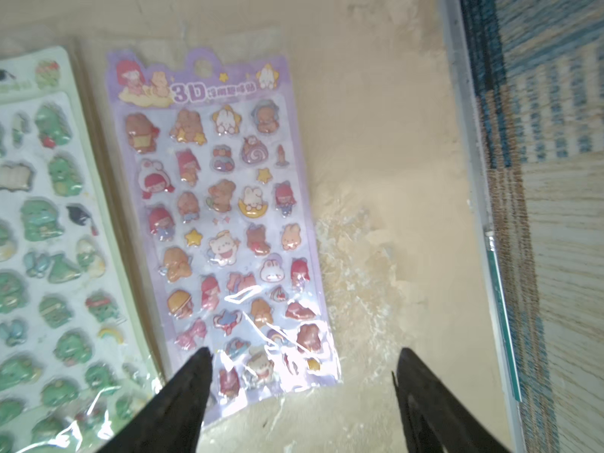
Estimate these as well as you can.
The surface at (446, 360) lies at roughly 20.2 cm from the camera.
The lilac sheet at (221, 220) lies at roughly 15.4 cm from the camera.
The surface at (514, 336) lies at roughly 26.6 cm from the camera.
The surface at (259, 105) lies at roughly 15.3 cm from the camera.
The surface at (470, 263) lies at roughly 19.8 cm from the camera.
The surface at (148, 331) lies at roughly 15.0 cm from the camera.
